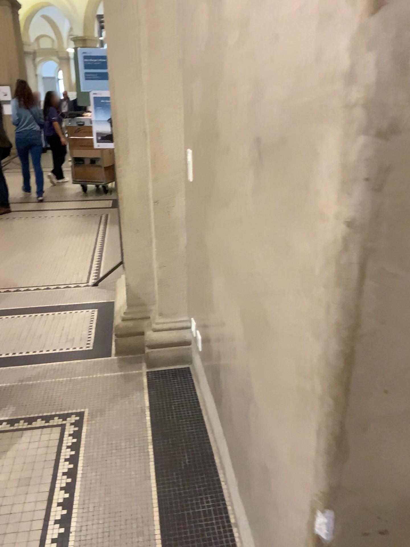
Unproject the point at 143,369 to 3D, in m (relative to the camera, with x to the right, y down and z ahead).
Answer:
(-0.36, 0.56, 2.63)

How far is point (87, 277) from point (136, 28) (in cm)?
228

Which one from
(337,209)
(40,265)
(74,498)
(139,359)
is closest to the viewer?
(337,209)

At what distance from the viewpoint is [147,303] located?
271 centimetres

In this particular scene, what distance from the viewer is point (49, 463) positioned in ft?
6.41

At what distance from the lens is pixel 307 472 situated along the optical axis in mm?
848

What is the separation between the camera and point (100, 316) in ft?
10.7

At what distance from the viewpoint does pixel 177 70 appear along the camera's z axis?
2176mm

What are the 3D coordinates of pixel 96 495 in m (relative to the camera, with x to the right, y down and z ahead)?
(-0.43, 0.88, 1.79)

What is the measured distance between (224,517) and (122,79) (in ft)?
6.79

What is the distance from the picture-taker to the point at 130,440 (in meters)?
2.09

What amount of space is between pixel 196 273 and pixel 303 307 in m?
1.41

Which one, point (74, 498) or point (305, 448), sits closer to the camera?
point (305, 448)

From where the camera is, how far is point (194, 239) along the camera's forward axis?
2.19 metres

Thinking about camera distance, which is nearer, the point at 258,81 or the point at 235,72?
the point at 258,81

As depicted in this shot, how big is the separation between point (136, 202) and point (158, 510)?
1531 millimetres

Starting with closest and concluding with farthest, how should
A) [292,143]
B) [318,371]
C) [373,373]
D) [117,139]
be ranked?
[373,373], [318,371], [292,143], [117,139]

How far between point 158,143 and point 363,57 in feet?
6.01

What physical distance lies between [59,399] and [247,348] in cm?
147

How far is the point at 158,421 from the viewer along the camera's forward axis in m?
2.21

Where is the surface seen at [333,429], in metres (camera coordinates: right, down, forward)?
(0.21, 0.26, 0.76)

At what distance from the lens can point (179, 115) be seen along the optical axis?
225cm
